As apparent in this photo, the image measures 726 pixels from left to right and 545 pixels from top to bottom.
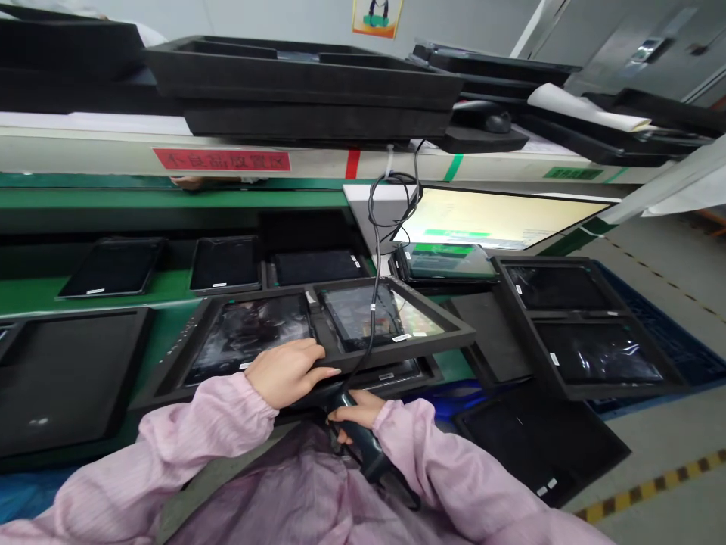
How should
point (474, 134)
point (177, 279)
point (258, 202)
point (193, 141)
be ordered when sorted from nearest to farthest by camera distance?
point (193, 141)
point (474, 134)
point (177, 279)
point (258, 202)

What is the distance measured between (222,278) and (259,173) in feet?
1.500

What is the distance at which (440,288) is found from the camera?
2.257 feet

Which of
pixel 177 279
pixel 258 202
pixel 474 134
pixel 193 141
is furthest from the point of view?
pixel 258 202

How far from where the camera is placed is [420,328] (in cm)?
40.0

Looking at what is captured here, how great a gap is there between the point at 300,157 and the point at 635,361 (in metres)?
0.900

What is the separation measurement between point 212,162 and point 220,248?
1.671 ft

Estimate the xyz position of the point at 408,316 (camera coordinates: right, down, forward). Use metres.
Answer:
(0.083, 0.105, 0.434)

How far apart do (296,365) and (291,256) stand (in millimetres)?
521

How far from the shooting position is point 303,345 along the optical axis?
292 mm

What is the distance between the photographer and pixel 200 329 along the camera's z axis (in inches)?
15.80

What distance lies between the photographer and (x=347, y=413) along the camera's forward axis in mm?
330

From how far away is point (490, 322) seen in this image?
622mm

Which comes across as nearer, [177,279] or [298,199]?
[177,279]

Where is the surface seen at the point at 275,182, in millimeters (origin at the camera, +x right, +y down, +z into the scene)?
(-379, -518, 1026)

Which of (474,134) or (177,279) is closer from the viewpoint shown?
(474,134)

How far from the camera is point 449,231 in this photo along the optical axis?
2.142 feet

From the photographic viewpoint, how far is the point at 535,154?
0.399 metres

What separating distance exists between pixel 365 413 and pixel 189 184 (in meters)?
1.116

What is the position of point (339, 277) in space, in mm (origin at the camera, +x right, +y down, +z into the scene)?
(-66, 17, 688)

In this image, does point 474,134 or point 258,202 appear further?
point 258,202

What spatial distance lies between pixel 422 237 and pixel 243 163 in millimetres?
516

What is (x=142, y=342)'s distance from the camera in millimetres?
509
